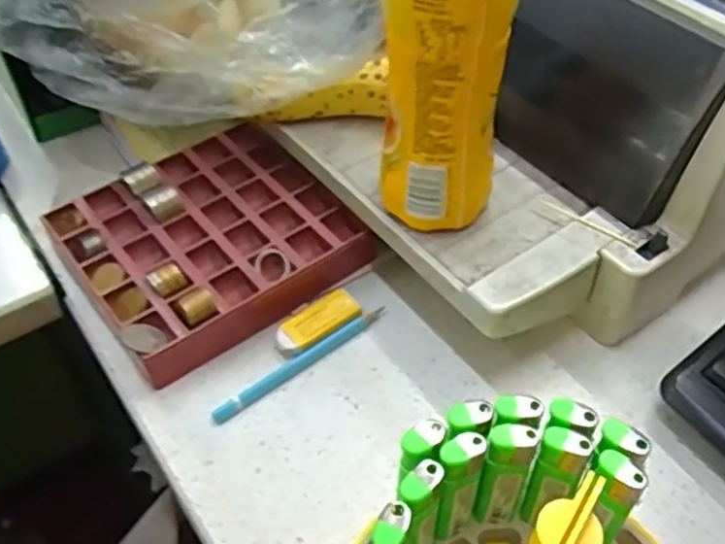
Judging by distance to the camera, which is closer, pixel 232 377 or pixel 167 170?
pixel 232 377

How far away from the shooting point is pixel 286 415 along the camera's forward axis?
392 millimetres

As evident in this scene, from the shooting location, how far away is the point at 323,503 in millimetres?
358

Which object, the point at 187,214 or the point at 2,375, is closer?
the point at 187,214

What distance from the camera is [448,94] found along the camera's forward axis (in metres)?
0.35

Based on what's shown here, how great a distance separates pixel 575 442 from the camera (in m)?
0.28

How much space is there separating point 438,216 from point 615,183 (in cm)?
10.6

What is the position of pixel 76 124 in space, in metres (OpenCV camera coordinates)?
(-0.210, -0.108, 0.551)

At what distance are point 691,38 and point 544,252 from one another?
0.438ft

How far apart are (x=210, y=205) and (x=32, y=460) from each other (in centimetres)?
25.3

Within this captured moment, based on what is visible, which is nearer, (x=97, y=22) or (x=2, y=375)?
(x=97, y=22)

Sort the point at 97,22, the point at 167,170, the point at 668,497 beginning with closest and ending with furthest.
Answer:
the point at 668,497 → the point at 97,22 → the point at 167,170

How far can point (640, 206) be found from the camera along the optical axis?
39.7 centimetres

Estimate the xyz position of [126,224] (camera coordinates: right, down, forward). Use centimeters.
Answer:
(-14.4, -2.9, 45.7)

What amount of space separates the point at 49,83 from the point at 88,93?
0.123ft

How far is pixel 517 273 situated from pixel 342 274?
116 mm

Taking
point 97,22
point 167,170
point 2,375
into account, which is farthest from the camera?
point 2,375

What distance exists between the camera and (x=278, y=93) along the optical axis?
44.9 cm

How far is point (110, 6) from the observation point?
445 millimetres

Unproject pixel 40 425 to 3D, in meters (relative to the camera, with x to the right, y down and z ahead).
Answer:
(-0.239, 0.114, 0.558)

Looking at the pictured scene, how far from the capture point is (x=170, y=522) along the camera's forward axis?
0.60 m

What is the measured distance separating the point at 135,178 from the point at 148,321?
0.11 metres

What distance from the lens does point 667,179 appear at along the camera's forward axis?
389 mm
